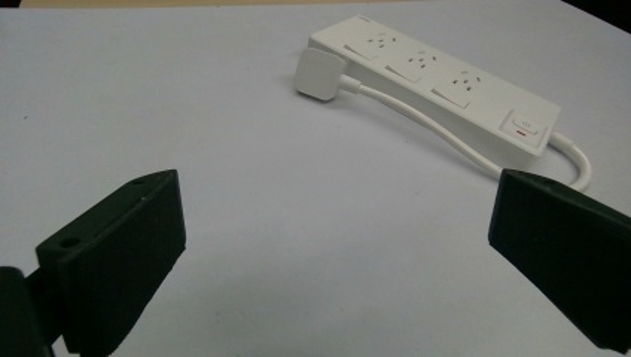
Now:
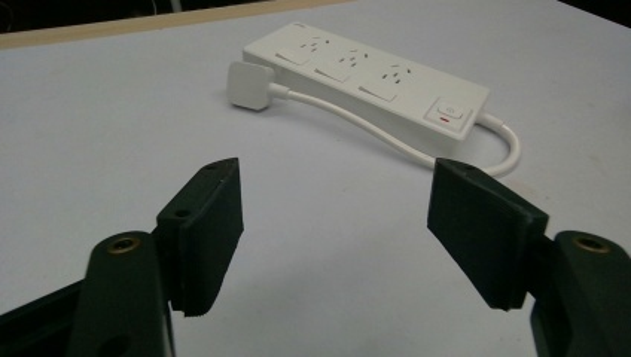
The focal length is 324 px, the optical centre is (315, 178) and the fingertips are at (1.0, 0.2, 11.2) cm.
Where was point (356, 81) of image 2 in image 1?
[428, 83]
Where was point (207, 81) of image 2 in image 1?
[270, 64]
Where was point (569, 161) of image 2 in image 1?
out of view
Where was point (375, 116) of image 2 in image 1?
[448, 121]
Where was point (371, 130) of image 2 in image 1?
[444, 135]
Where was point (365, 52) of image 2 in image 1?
[433, 55]
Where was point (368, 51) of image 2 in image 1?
[436, 54]
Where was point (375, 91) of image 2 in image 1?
[448, 96]
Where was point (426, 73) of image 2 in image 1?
[496, 84]
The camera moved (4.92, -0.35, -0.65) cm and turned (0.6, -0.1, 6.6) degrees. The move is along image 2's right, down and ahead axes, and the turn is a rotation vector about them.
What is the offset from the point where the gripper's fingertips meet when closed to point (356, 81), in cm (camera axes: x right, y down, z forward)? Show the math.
Match in image 1: (428, 83)
Lens distortion: small
With the camera's turn undone = (428, 83) rotated by (-0.6, 0.1, -6.6) degrees = (417, 74)
Parallax in x = 417 − 356 = 61 px
Pixels from centre = 417 − 315 = 102 px
Depth = (focal length × move right − pixels from centre × move ahead) ÷ parallax = (324 × 4.92 − 102 × (-0.65)) ÷ 61 = (1594.08 − (-66.3)) ÷ 61 = 1660.38 ÷ 61 = 27.2 cm
Right of the camera = (x − centre x) × depth ÷ focal length = (356 − 315) × 27.2 ÷ 324 = 3.4 cm
Down from the camera = (y − centre y) × depth ÷ focal length = (81 − 178) × 27.2 ÷ 324 = -8.1 cm
Offset = (right, down, depth) − fingertips = (3.4, -8.1, 27.2) − (1.0, 0.2, 11.2) = (2.4, -8.3, 16.0) cm
Would the fingertips close on that exact spot? no
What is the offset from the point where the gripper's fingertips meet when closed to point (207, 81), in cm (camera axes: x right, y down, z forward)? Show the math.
Match in image 1: (270, 64)
Lens distortion: small
With the camera's turn undone = (270, 64) rotated by (-0.6, 0.1, -6.6) degrees = (258, 74)
Parallax in x = 258 − 207 = 51 px
Pixels from centre = 258 − 315 = -57 px
Depth = (focal length × move right − pixels from centre × move ahead) ÷ parallax = (324 × 4.92 − (-57) × (-0.65)) ÷ 51 = (1594.08 − 37.05) ÷ 51 = 1557.03 ÷ 51 = 30.5 cm
Right of the camera = (x − centre x) × depth ÷ focal length = (207 − 315) × 30.5 ÷ 324 = -10.2 cm
Down from the camera = (y − centre y) × depth ÷ focal length = (81 − 178) × 30.5 ÷ 324 = -9.1 cm
Offset = (right, down, depth) − fingertips = (-10.2, -9.1, 30.5) − (1.0, 0.2, 11.2) = (-11.2, -9.3, 19.3) cm
Would the fingertips close on that exact spot? no
